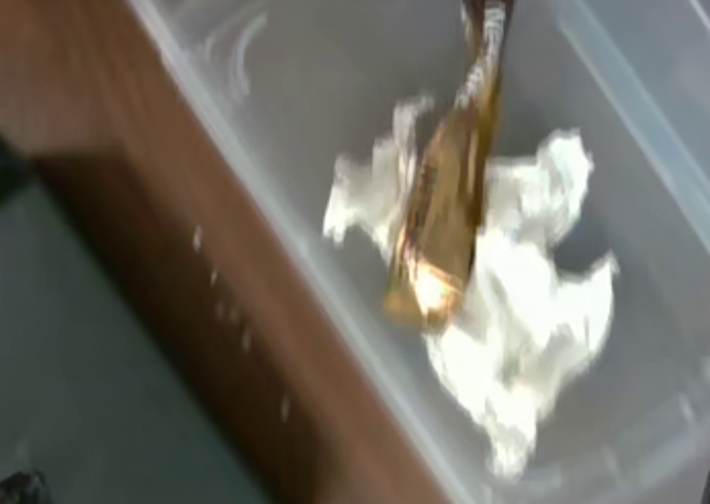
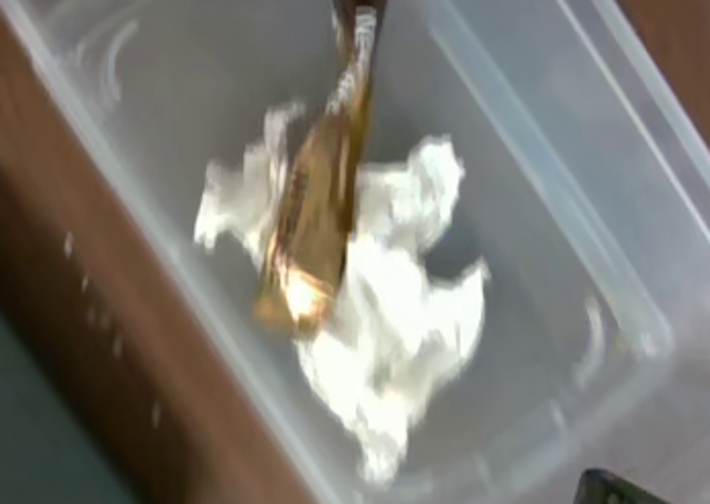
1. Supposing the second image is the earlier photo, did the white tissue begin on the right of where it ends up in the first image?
No
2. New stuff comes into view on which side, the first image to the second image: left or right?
Right
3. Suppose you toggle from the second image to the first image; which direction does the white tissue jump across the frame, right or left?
Right
